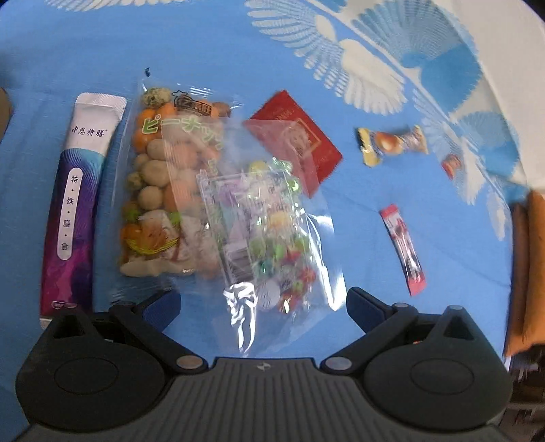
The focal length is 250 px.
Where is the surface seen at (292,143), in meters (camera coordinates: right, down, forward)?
(0.020, -0.064, 0.187)

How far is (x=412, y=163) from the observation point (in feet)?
0.883

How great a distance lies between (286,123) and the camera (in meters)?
0.188

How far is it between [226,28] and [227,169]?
16.1 cm

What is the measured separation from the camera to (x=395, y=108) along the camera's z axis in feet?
0.910

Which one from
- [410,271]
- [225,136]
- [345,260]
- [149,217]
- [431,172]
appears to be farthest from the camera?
[431,172]

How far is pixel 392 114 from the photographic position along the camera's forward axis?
0.885 ft

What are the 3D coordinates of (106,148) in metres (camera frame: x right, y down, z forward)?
(-0.101, -0.050, 0.132)

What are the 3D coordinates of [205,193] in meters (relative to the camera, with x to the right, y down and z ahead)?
(-0.034, -0.019, 0.139)

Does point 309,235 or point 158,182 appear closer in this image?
point 158,182

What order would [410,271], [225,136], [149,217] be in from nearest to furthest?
[149,217] < [225,136] < [410,271]

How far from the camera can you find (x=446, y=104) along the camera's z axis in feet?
1.127

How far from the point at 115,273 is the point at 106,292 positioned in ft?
0.045

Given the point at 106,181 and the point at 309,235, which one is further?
the point at 309,235

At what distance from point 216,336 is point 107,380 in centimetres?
10.8

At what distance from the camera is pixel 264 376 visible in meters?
0.055

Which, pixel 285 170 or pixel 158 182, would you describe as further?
pixel 285 170

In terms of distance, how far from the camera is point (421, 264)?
0.815 feet

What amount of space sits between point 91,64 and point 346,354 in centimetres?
23.8

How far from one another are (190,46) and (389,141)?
0.211 meters

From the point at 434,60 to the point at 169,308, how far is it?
47.7cm

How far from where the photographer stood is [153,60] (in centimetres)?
15.3

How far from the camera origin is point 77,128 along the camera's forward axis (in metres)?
0.123
